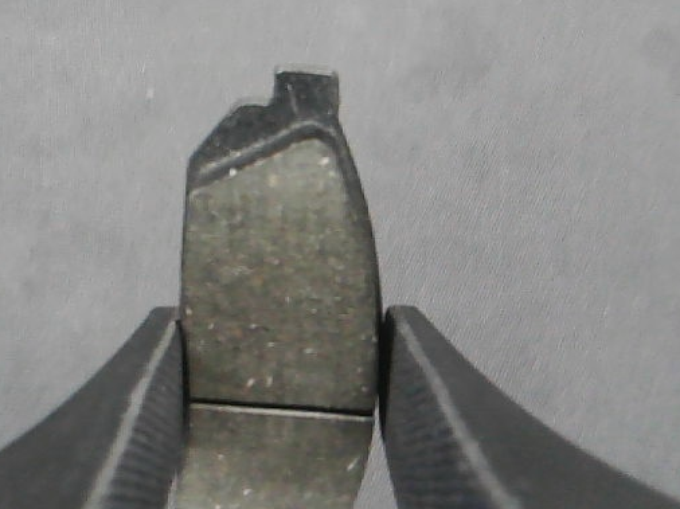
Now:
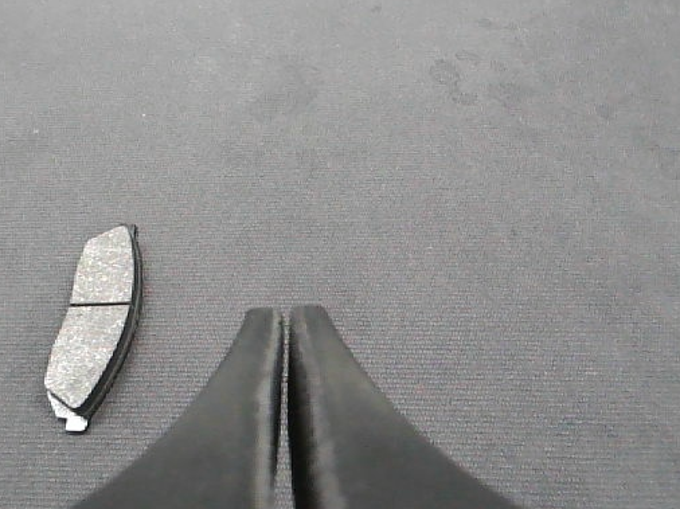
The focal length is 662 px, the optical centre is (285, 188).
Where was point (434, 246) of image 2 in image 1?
[640, 300]
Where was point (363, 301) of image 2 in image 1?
[545, 365]
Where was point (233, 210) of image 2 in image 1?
[382, 221]
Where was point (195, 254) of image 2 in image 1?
hidden
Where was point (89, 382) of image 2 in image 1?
hidden
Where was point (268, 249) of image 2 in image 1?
[425, 279]
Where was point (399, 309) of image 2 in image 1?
[591, 382]
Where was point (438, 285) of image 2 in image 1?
[644, 355]
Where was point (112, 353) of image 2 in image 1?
hidden
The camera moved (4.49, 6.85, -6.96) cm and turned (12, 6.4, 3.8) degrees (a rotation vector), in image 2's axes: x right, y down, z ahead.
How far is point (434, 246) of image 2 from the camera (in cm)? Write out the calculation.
In image 1: (640, 300)
Lens distortion: small
With the camera's turn undone = (640, 300) rotated by (-12, -6.4, -3.8) degrees = (577, 418)
Disparity in y = 418 - 246 = 172 px
Pixels from centre = 418 - 188 = 230 px
Depth = (focal length * move down - pixels from centre * move ahead) / disparity = (662 * 6.85 - 230 * (-6.96)) / 172 = (4534.7 - (-1600.8)) / 172 = 6135.5 / 172 = 35.7 cm
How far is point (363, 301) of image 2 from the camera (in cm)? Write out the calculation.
In image 1: (545, 365)
Lens distortion: small
With the camera's turn undone = (545, 365) rotated by (-12, -6.4, -3.8) degrees = (496, 498)
Disparity in y = 498 - 301 = 197 px
Pixels from centre = 498 - 188 = 310 px
Depth = (focal length * move down - pixels from centre * move ahead) / disparity = (662 * 6.85 - 310 * (-6.96)) / 197 = (4534.7 - (-2157.6)) / 197 = 6692.3 / 197 = 34.0 cm
